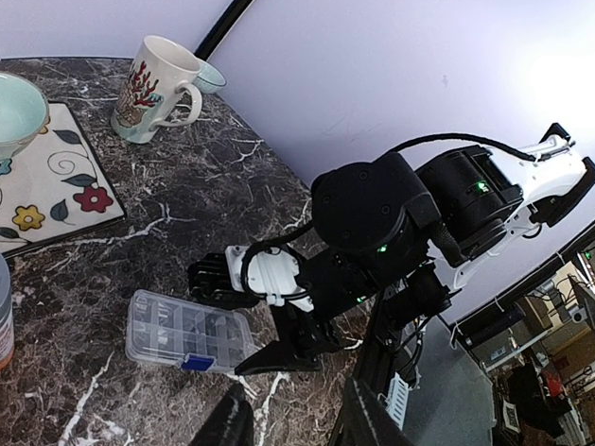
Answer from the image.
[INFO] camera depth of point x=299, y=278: 26.5 cm
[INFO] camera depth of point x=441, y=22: 57.4 cm
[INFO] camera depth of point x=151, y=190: 39.5 cm
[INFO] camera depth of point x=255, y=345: 35.5 cm
